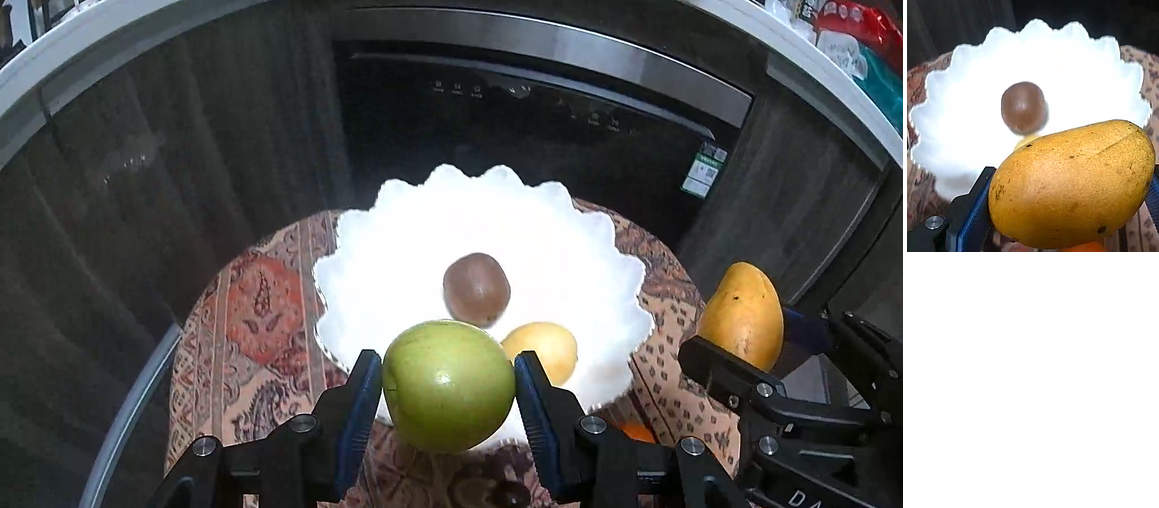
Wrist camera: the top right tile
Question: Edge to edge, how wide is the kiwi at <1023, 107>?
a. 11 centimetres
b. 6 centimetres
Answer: b.

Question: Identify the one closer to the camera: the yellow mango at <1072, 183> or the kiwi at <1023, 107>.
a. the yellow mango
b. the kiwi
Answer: a.

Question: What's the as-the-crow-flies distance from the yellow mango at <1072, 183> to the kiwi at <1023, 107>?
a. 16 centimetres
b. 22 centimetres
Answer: b.

